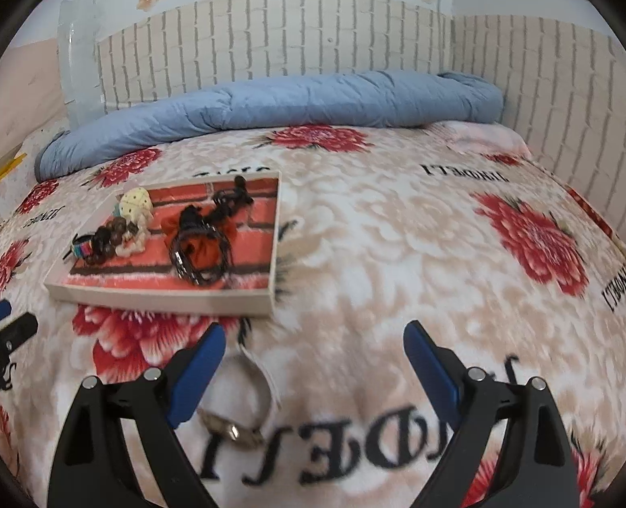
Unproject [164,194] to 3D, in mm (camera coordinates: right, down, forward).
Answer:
(-260, -105, 371)

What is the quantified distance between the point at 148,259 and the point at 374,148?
523mm

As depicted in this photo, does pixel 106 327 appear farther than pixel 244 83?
No

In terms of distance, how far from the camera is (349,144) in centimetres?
55.8

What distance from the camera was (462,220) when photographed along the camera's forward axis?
33.1 centimetres

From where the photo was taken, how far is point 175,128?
0.636 meters

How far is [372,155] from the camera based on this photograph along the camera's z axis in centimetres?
50.6

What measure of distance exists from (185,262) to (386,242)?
0.232 metres

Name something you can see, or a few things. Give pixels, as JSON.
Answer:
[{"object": "white bracelet", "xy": [258, 385]}]

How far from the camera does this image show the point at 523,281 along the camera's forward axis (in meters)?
0.236

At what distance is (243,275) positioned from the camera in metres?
0.253

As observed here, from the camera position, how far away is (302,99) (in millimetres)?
656

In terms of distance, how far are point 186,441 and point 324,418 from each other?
10.8 cm

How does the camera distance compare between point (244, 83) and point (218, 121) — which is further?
point (244, 83)

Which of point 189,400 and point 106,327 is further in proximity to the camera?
point 106,327

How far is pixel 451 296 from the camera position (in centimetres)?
22.7

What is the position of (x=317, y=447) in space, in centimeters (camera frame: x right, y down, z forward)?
(0.3, 13.4, 13.4)

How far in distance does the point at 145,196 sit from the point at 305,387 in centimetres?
34.7
